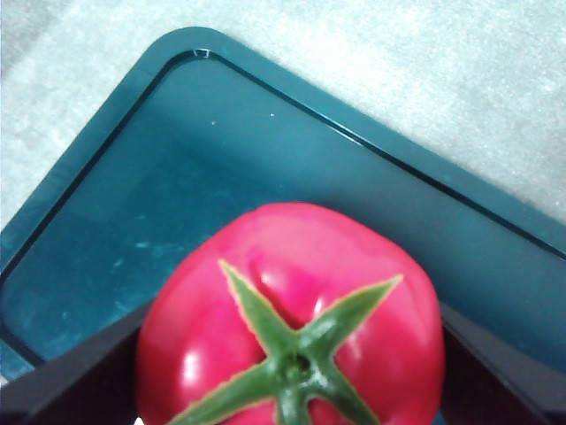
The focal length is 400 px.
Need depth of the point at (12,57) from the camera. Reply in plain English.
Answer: I'd say 186 mm.
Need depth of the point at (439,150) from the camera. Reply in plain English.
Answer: I'd say 159 mm.
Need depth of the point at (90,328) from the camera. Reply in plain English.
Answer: I'd say 151 mm.
